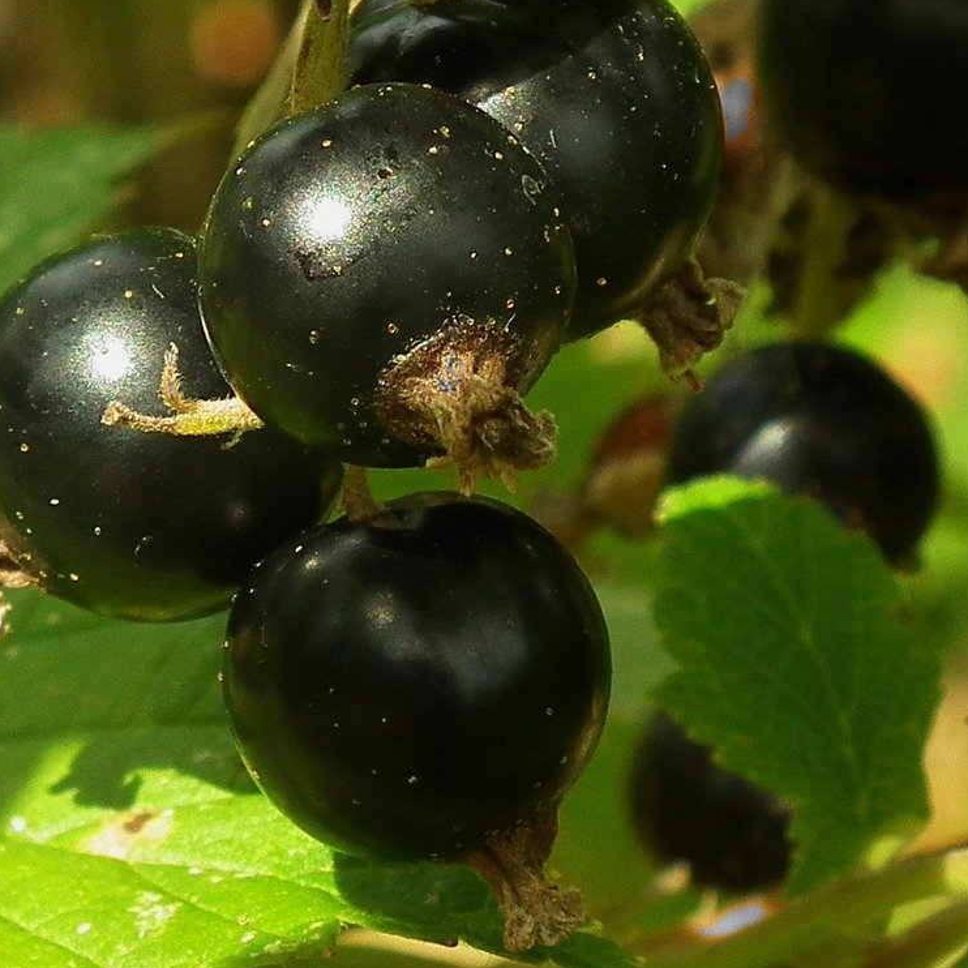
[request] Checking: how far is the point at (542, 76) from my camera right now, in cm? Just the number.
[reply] 8.9
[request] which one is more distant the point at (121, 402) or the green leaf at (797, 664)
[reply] green leaf at (797, 664)
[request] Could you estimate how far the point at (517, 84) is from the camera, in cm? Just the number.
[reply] 8.9
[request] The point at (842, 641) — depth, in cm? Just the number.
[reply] 11.2
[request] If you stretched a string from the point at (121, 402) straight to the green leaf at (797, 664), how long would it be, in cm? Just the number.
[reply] 3.3
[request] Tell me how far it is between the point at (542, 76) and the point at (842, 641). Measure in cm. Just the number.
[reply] 3.2
